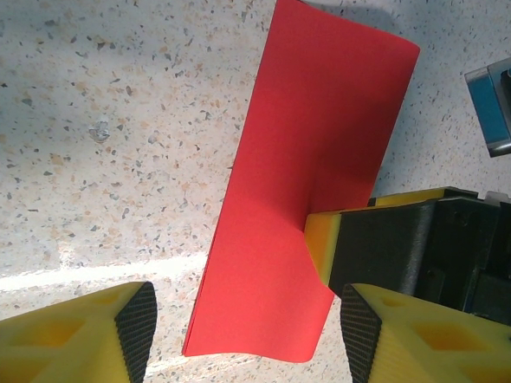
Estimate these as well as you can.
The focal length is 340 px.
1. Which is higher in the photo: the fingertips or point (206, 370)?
The fingertips
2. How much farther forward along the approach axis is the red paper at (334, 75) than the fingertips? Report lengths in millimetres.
119 millimetres
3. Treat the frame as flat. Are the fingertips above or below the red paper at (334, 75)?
Below
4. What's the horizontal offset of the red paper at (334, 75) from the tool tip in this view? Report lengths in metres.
Right by 0.046 metres
